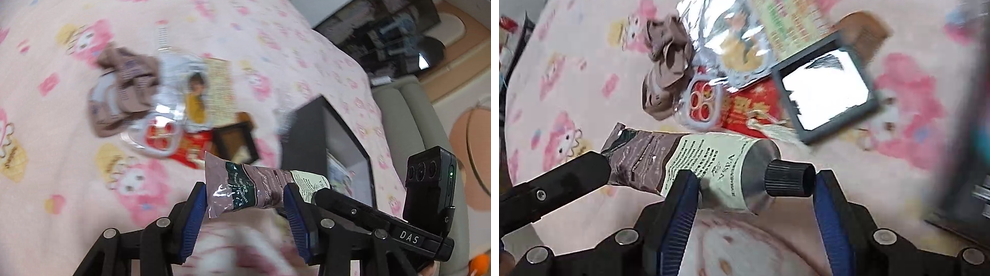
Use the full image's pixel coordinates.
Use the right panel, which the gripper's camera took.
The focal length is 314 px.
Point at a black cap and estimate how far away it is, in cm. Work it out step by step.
Pixel: (790, 178)
Edges: (787, 197), (791, 161)
Size in pixels = sqrt((791 - 787)^2 + (197 - 161)^2) = 36 px
Real size: about 1.4 cm
Distance = focal length * real size / size in pixels = 314 * 1.4 / 36 = 12.2 cm
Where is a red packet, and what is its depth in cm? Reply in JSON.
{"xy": [749, 109], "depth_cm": 28.2}
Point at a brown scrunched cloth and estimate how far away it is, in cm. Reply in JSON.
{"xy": [665, 64], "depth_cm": 31.9}
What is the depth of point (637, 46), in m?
0.390
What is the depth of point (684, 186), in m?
0.105
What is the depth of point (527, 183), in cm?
11.8
